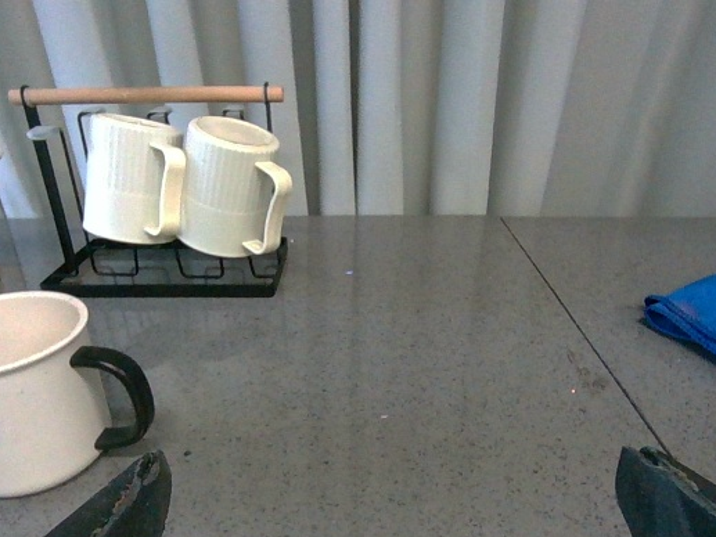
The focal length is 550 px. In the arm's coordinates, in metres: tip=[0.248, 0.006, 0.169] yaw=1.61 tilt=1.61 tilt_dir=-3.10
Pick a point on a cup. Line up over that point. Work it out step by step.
Cup: pixel (3, 381)
Going straight down, the gripper lands: below the picture
Offset right in the picture ~ -0.170 m
Offset up in the picture ~ 0.146 m
Picture right, in the arm's axes = (cos(yaw), sin(yaw)) = (cos(1.61), sin(1.61)) = (-0.039, 0.999)
Picture up, in the arm's axes = (-sin(yaw), cos(yaw)) = (-0.999, -0.039)
Move = offset right * picture right + offset up * picture up = -0.170 * (-0.039, 0.999) + 0.146 * (-0.999, -0.039) = (-0.139, -0.176) m
Goal = tip + move = (0.248, 0.006) + (-0.139, -0.176) = (0.109, -0.170) m
Distance to move = sqrt((-0.139)**2 + (-0.176)**2) = 0.224 m
Lined up already (within 0.02 m)? 0.224 >= 0.02, so no
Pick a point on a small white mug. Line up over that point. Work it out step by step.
Small white mug: pixel (135, 158)
Going straight down, the gripper lands: below the picture
Offset right in the picture ~ -0.174 m
Offset up in the picture ~ 0.394 m
Picture right, in the arm's axes = (cos(yaw), sin(yaw)) = (cos(1.61), sin(1.61)) = (-0.039, 0.999)
Picture up, in the arm's axes = (-sin(yaw), cos(yaw)) = (-0.999, -0.039)
Move = offset right * picture right + offset up * picture up = -0.174 * (-0.039, 0.999) + 0.394 * (-0.999, -0.039) = (-0.387, -0.189) m
Goal = tip + move = (0.248, 0.006) + (-0.387, -0.189) = (-0.139, -0.183) m
Distance to move = sqrt((-0.387)**2 + (-0.189)**2) = 0.431 m
Lined up already (within 0.02 m)? 0.431 >= 0.02, so no
